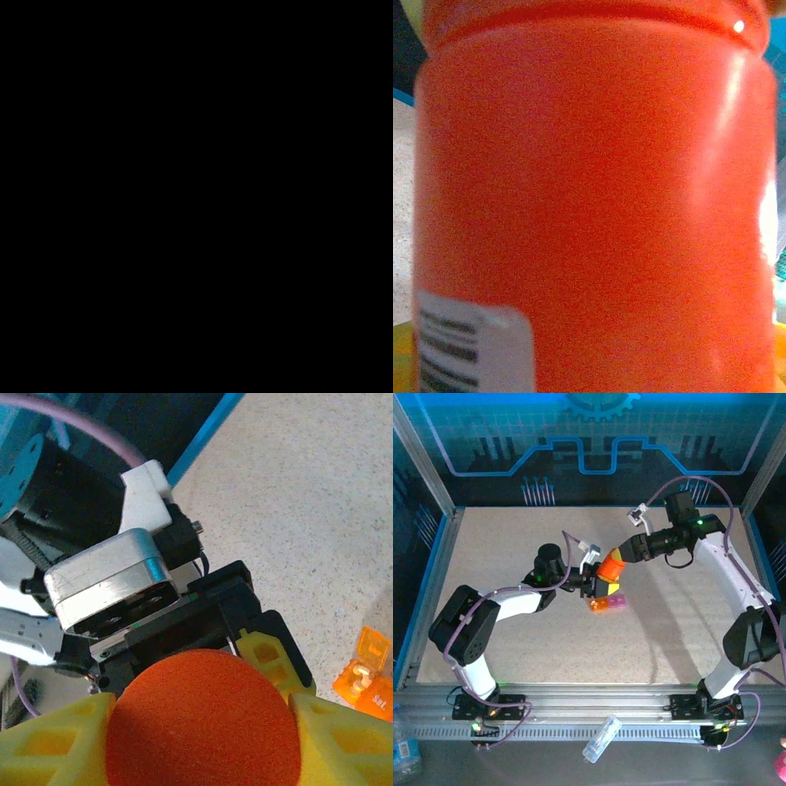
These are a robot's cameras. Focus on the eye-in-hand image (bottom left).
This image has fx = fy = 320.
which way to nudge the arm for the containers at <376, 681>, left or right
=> right
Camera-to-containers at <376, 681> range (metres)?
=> 0.291 m
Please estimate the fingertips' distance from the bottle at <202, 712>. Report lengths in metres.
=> 0.015 m
